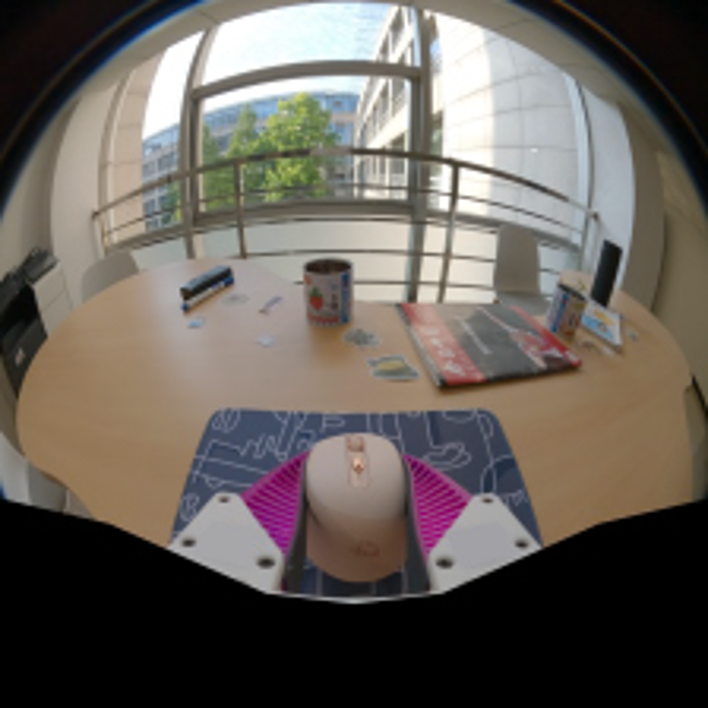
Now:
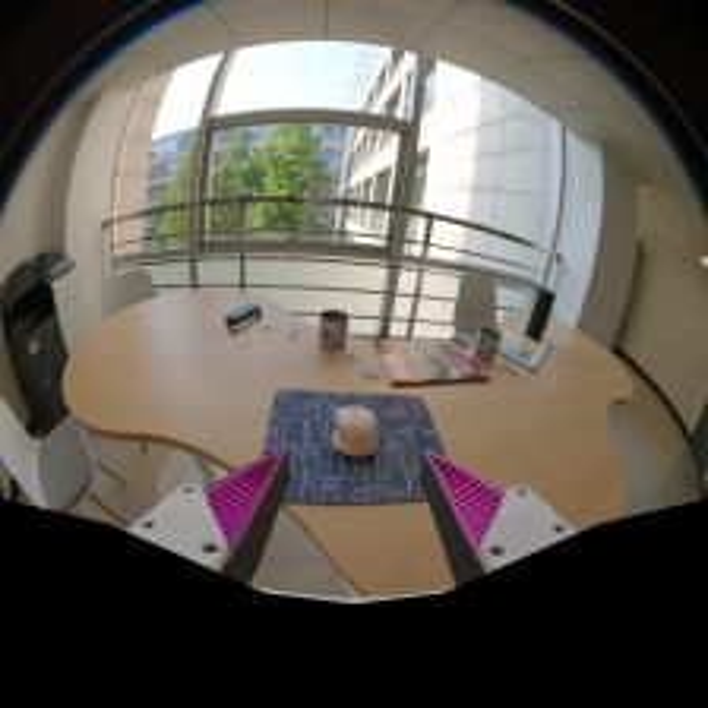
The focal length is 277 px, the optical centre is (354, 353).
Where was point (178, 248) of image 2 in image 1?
[171, 224]
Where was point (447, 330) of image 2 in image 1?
[486, 295]
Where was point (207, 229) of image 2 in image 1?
[201, 200]
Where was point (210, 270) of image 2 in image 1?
[207, 243]
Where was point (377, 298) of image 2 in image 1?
[402, 260]
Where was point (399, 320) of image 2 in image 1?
[429, 285]
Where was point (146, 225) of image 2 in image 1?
[134, 207]
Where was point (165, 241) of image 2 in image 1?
[157, 220]
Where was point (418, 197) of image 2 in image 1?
[440, 144]
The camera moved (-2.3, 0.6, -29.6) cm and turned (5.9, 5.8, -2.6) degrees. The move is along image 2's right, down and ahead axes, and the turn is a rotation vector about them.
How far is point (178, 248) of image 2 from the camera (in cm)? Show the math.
Same point in image 1: (171, 224)
Lens distortion: too large to triangulate
Estimated depth ≈ 173.1 cm
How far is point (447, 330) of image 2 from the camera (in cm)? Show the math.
Same point in image 1: (486, 295)
Lens distortion: too large to triangulate
Estimated depth ≈ 229.8 cm
